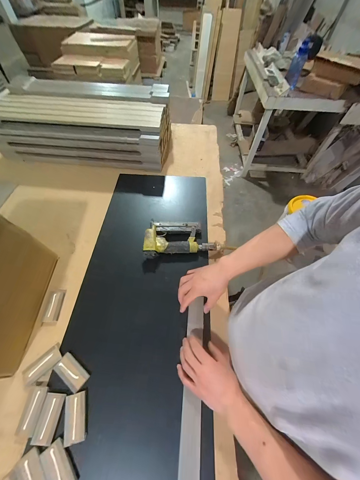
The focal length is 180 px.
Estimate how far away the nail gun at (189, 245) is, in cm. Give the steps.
Edge pixels: (142, 252), (219, 244)
True size ≈ 25.8 cm
Size in the image = √((219 - 142)² + (252 - 244)²) = 77 px
Depth = focal length × true size / size in the image = 180 × 25.8 / 77 = 60.3 cm
